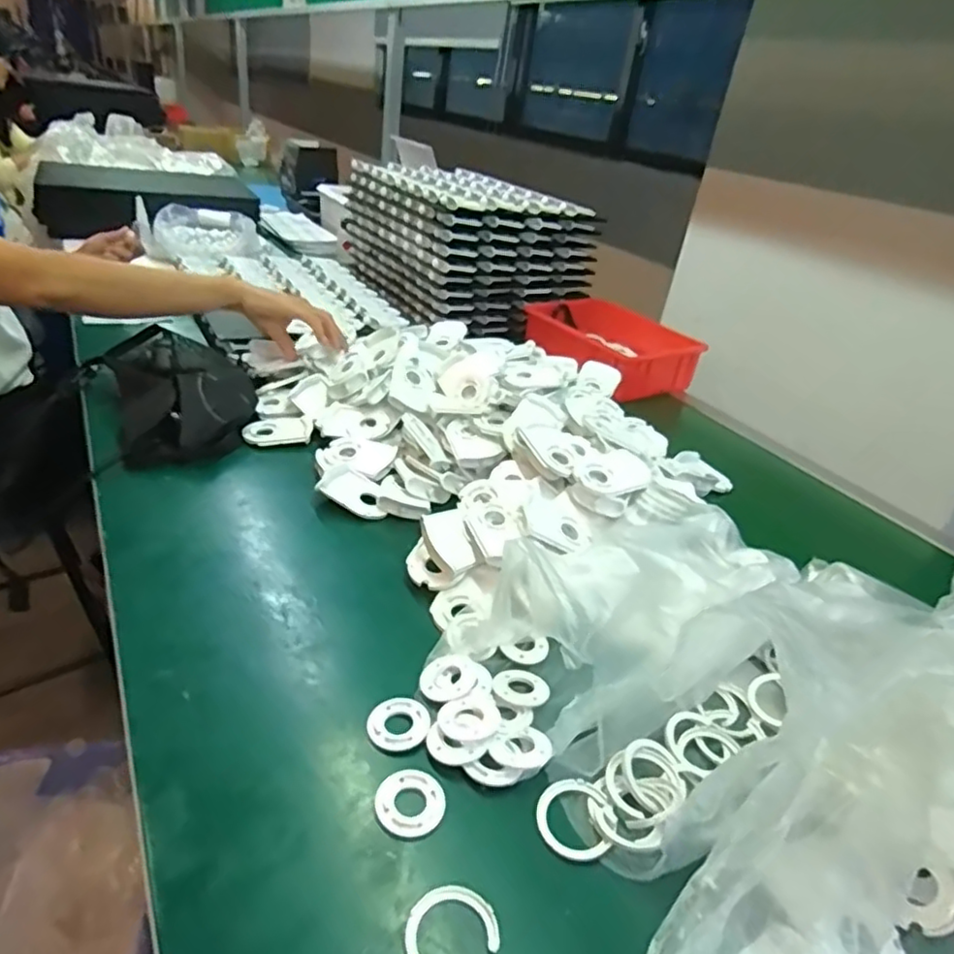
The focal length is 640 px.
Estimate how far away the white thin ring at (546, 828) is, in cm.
41.8
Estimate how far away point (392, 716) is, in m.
0.46
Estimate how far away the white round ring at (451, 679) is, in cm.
49.6
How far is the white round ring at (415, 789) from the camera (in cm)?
41.2
